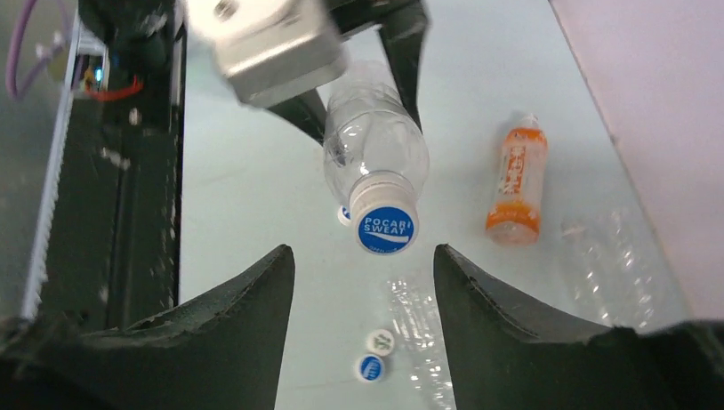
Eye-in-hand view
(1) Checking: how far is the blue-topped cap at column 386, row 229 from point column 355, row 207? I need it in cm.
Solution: 1.7
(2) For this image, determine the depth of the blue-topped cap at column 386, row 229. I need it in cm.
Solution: 16.4
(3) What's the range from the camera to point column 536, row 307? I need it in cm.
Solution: 8.5
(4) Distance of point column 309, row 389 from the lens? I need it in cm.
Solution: 40.0
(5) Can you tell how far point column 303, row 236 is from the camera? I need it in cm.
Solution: 46.4
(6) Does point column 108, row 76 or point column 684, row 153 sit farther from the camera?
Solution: point column 684, row 153
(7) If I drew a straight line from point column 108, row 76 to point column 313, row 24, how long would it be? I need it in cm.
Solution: 48.4
